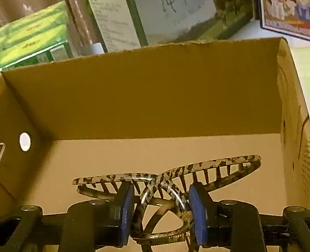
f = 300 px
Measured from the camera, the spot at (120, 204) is 10.5 centimeters away.
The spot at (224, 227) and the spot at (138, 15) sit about 32.1 centimeters from each other.
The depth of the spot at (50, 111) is 38.2 centimeters.
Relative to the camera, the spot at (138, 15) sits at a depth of 36.1 centimeters.
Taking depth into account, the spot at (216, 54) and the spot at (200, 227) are 21.1 centimeters apart.
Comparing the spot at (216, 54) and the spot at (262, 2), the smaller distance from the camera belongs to the spot at (216, 54).
